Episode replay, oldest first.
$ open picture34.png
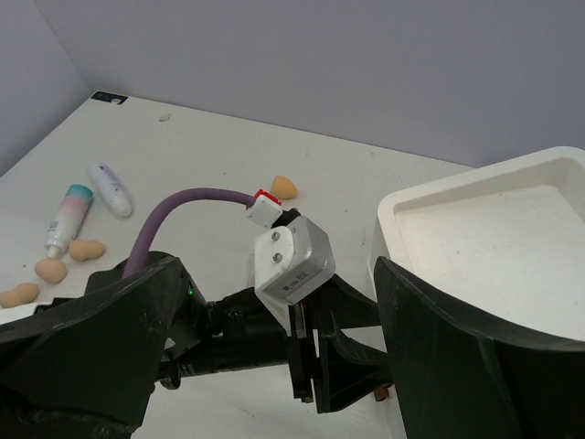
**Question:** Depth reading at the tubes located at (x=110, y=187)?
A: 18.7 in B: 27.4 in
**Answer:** B

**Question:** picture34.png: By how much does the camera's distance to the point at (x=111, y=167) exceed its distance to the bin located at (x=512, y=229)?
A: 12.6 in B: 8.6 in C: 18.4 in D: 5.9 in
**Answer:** C

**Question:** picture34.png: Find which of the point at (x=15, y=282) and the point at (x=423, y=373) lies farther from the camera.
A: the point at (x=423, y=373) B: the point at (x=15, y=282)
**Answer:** B

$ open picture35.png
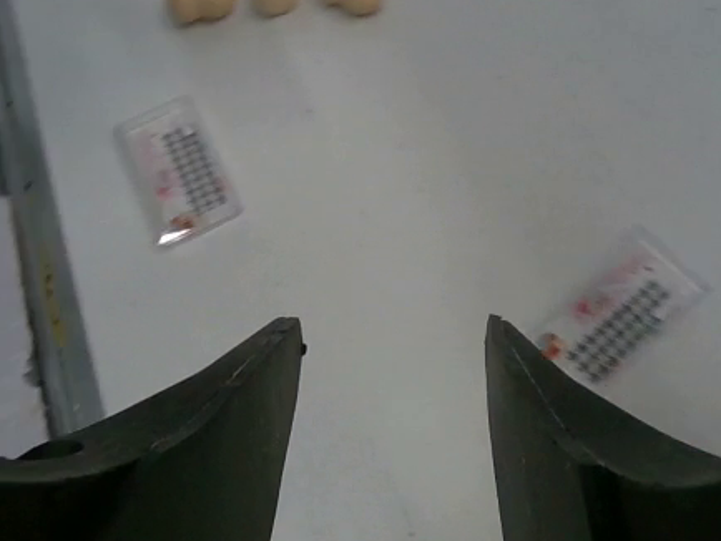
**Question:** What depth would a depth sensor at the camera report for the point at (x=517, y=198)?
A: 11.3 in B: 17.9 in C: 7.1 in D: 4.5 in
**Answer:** B

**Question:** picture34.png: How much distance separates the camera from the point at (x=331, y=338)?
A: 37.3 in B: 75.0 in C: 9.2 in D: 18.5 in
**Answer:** C

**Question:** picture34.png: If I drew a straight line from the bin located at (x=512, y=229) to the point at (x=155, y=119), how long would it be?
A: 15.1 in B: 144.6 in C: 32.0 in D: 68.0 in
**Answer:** C

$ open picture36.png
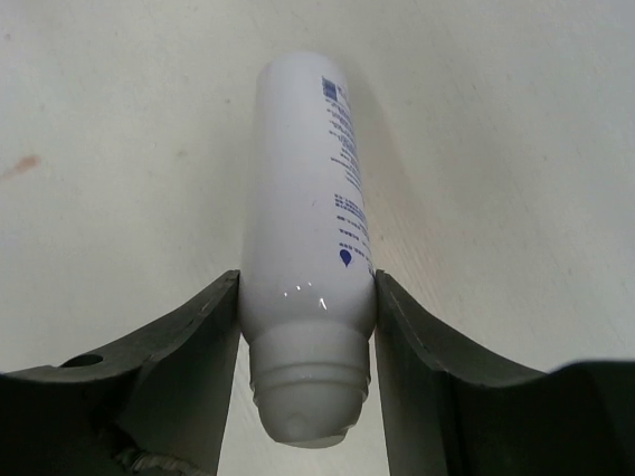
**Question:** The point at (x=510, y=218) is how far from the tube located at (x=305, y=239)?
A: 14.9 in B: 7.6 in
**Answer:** B

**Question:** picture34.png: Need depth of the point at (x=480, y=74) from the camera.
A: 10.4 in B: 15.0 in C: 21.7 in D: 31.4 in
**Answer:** C

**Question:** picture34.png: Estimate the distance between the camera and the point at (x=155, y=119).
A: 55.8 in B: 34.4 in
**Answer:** B

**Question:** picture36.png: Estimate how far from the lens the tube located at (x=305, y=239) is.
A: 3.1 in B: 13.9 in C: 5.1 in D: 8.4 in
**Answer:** C

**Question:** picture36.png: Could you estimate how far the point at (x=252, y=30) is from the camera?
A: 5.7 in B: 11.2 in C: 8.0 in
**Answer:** B

